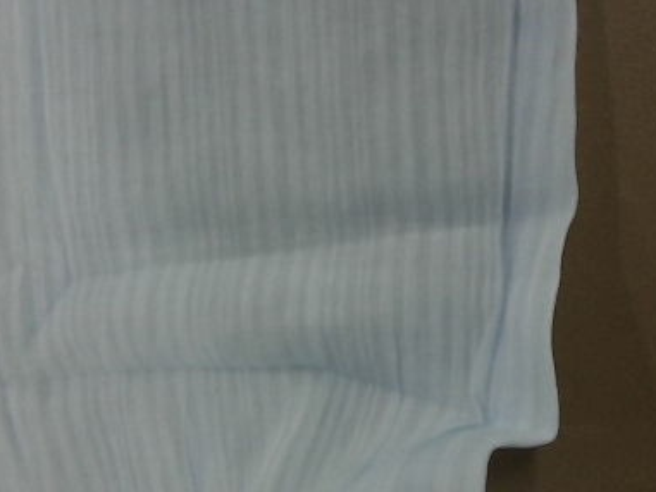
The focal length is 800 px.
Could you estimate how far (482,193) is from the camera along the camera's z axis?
181 millimetres

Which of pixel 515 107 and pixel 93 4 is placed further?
pixel 93 4

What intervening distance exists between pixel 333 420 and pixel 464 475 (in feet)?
0.146

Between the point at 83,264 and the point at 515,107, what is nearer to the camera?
the point at 515,107

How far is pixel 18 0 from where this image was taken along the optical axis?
0.205 metres

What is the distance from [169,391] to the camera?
0.207m

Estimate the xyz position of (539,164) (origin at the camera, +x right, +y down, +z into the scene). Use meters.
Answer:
(0.048, -0.019, 0.177)

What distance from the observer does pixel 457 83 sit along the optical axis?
7.08 inches

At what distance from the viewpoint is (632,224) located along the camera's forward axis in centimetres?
17.4

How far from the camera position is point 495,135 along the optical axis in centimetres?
17.9

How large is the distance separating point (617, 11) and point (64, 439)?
0.173 metres

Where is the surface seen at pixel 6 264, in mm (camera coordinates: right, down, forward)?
(-82, 5, 214)

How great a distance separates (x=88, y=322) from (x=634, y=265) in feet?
0.444

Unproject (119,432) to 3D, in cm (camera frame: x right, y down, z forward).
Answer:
(-5.3, 4.8, 21.2)

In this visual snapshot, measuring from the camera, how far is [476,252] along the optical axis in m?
0.182

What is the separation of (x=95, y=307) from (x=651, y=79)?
14.5 centimetres

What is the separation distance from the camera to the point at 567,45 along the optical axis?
0.173 m

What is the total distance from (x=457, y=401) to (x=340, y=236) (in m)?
0.048

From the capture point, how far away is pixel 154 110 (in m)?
0.199

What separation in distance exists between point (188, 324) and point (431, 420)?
0.065 metres

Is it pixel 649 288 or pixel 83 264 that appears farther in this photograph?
pixel 83 264
